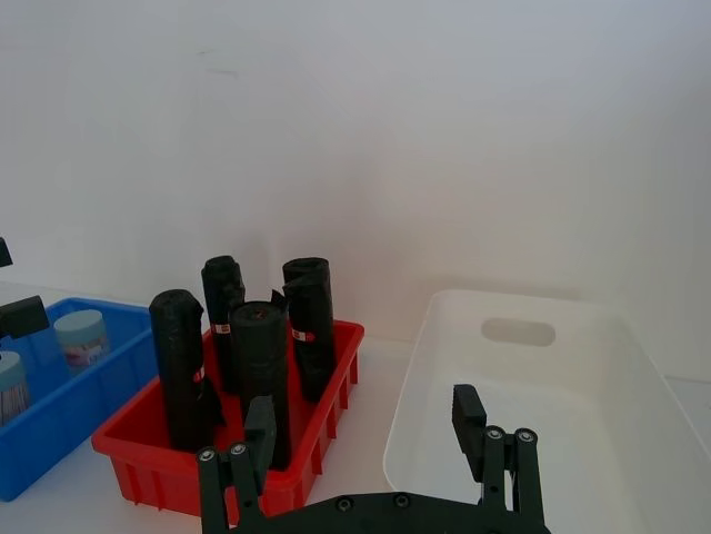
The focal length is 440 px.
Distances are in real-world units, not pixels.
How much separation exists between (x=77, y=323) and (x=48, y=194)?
321 millimetres

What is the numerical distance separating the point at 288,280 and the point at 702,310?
46.6cm

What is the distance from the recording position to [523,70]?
45.7 cm

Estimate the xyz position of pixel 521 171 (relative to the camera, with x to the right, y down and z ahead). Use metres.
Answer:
(0.190, -0.108, 0.494)

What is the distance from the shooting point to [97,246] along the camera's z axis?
2.335ft

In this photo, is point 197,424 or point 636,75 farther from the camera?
point 636,75

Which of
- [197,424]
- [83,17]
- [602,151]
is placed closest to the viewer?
[197,424]

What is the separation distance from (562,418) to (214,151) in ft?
1.754

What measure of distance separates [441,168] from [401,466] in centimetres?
33.3

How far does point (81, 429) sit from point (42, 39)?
52.7 cm

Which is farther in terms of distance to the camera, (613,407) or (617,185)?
(617,185)

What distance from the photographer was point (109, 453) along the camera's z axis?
13.30 inches

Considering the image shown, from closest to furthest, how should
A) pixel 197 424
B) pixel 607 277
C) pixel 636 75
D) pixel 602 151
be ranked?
pixel 197 424, pixel 636 75, pixel 602 151, pixel 607 277

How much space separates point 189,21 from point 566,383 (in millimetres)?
620

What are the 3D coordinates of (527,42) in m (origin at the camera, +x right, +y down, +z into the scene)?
(0.179, -0.231, 0.447)

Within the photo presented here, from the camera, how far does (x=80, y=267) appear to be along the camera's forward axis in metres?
0.740

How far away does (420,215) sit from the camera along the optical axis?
0.547 meters

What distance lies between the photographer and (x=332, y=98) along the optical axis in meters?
0.524

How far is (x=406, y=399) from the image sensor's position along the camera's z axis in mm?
344

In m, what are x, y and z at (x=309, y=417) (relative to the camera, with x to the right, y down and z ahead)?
(-0.047, 0.161, 0.467)

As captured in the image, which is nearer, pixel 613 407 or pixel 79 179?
pixel 613 407

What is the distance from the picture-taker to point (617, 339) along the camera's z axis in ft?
1.427

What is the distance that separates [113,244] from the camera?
2.298 ft
